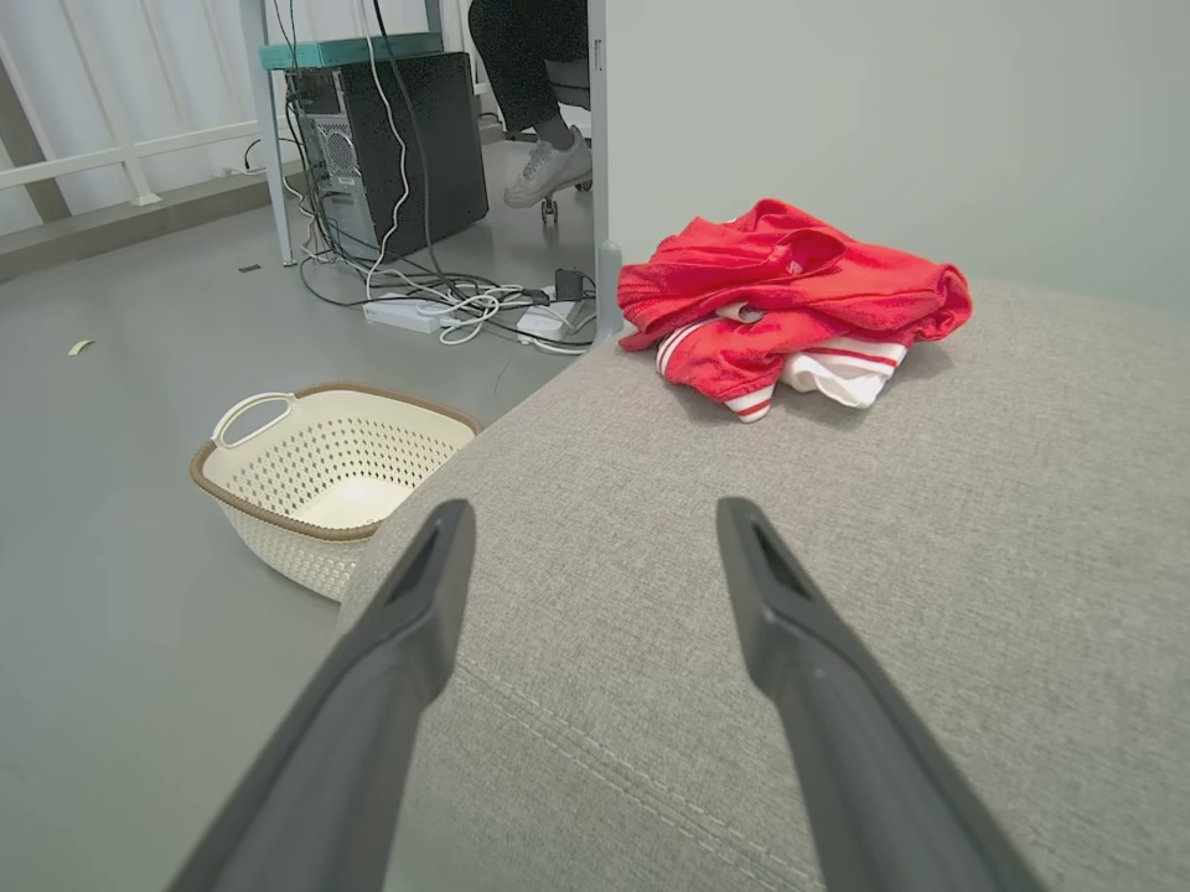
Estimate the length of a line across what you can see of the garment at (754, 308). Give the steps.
Actual size ≈ 15.4 cm
Opposite edges: (635, 264), (900, 362)
Size in pixels = sqrt((900 - 635)^2 + (362 - 264)^2) = 283 px
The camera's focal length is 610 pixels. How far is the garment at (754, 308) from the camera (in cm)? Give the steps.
Distance from the camera = focal length * actual size / size in pixels = 610 * 15.4 / 283 = 33.2 cm
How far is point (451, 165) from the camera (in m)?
1.588
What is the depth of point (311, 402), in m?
0.786
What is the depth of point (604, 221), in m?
0.935
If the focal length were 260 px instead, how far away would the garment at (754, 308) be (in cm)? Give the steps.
Distance from the camera = focal length * actual size / size in pixels = 260 * 15.4 / 283 = 14.1 cm
